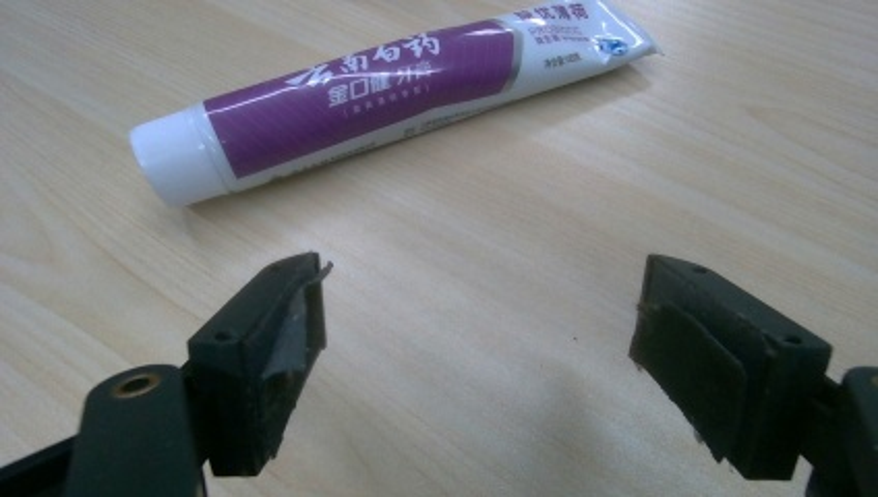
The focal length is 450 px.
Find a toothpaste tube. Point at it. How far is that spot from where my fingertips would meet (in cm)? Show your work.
Where the fingertips would meet: at (473, 274), depth ≈ 11.2 cm
Toothpaste tube: at (379, 96), depth ≈ 14.9 cm
Ahead = object depth - fingertip depth = 14.9 - 11.2 = 3.7 cm
Right of the fingertips ≈ -2.8 cm
Down from the fingertips ≈ -5.7 cm
Distance = √(ahead² + right² + down²) = √(3.7² + (-2.8)² + (-5.7)²) = 7.3 cm
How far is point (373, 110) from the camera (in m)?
0.15
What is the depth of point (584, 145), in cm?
17.3
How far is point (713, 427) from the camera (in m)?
0.07
